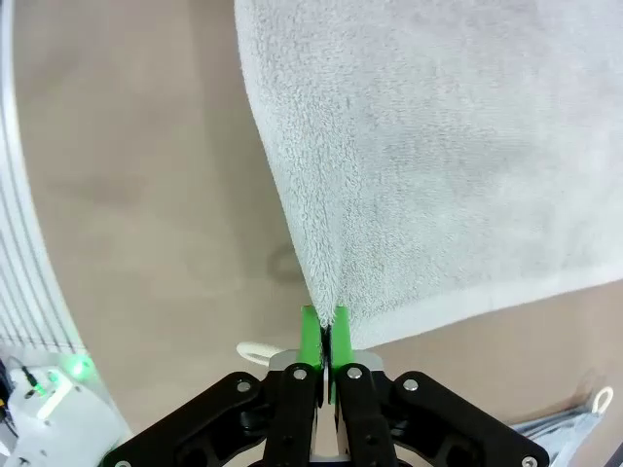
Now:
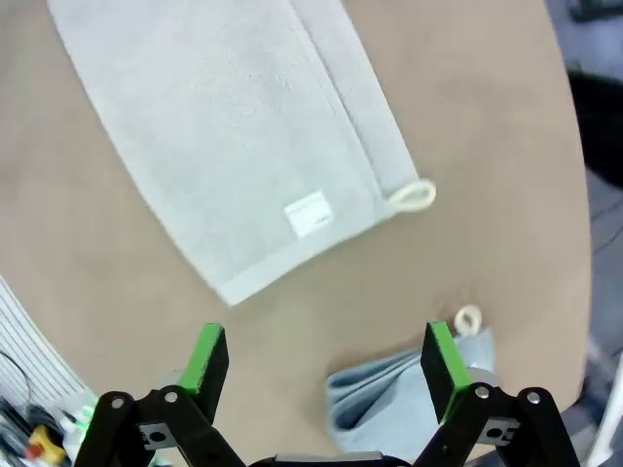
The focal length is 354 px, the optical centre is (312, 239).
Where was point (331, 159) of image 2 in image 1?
[609, 204]
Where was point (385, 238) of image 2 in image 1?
[598, 303]
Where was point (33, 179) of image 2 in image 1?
[190, 19]
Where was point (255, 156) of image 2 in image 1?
[560, 163]
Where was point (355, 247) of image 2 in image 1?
[577, 304]
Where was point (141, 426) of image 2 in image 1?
on the gripper
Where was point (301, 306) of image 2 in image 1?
[496, 356]
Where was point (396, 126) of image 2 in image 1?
out of view
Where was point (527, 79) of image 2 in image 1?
out of view
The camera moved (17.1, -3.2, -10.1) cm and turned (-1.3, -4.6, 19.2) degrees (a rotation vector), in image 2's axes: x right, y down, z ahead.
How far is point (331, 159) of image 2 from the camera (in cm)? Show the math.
In image 1: (609, 204)
Lens distortion: too large to triangulate
Depth by eye ≈ 25.4 cm
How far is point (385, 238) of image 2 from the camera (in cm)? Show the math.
In image 1: (598, 303)
Lens distortion: too large to triangulate
Depth by eye ≈ 28.1 cm
